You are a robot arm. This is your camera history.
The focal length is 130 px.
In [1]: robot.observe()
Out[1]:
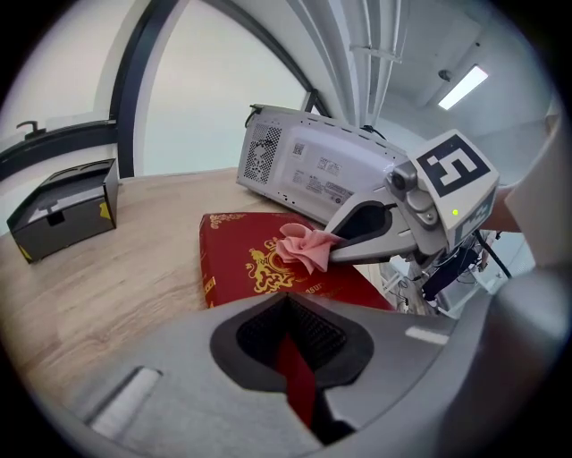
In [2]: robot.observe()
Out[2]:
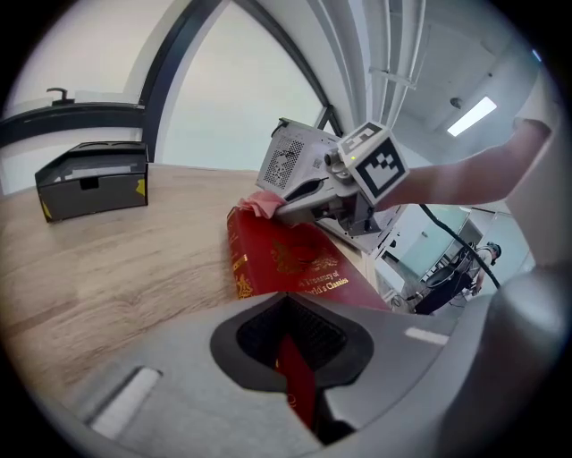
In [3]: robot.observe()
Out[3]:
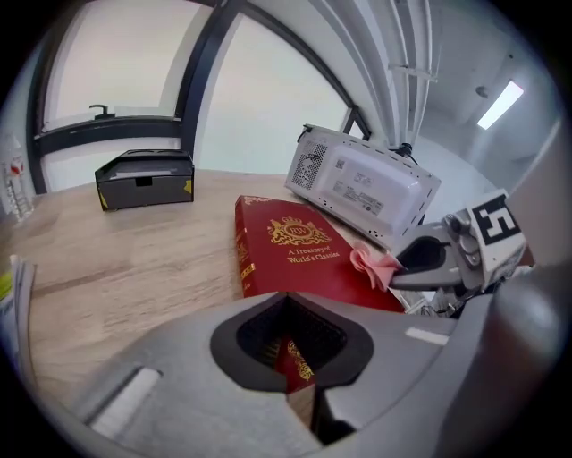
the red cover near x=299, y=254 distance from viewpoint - 6 inches
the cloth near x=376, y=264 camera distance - 6 inches
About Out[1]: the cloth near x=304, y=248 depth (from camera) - 6 inches
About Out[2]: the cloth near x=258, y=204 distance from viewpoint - 7 inches
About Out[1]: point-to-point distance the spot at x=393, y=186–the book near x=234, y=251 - 7 inches
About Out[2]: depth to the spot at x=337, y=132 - 83 inches
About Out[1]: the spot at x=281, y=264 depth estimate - 6 inches
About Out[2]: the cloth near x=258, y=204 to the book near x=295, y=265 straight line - 4 inches
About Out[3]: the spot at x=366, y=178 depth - 12 inches
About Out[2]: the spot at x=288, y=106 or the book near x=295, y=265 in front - The book near x=295, y=265
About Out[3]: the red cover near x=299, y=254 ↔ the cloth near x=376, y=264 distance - 4 inches
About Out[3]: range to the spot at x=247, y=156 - 37 inches
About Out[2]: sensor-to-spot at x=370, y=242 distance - 14 inches
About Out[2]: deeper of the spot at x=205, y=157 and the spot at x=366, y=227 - The spot at x=205, y=157
